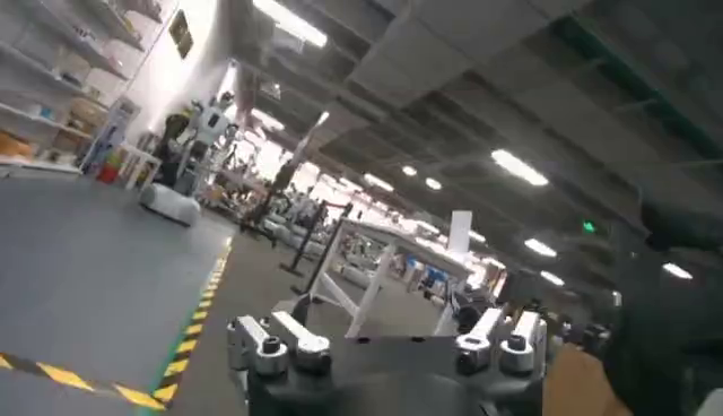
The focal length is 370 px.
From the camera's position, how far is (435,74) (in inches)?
202.03

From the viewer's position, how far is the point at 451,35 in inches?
166.24

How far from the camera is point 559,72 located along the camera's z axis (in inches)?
174.25

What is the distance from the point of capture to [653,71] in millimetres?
3776

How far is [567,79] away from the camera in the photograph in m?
4.459

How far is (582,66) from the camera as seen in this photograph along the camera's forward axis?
4306mm

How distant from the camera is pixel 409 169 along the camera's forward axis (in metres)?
8.802

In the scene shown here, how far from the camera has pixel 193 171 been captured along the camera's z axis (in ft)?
16.103

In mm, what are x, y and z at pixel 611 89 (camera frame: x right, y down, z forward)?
(3008, -1496, 4426)

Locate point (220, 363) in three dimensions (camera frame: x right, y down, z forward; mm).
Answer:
(-598, 625, 1525)

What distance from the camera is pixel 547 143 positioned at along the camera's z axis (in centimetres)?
591.5
